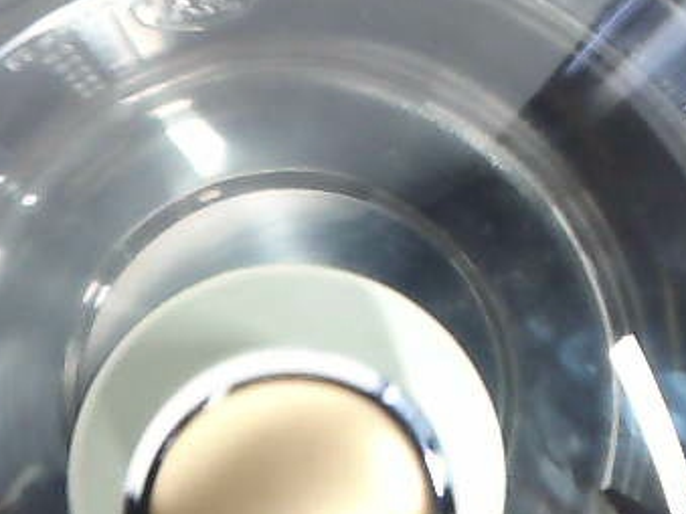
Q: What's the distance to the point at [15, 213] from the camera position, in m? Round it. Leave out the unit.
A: 0.23
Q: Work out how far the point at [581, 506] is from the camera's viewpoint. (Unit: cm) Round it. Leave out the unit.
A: 26
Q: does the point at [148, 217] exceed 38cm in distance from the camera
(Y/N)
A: N
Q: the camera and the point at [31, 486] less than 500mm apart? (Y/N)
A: Y
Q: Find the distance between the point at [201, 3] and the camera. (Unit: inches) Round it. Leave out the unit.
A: 8
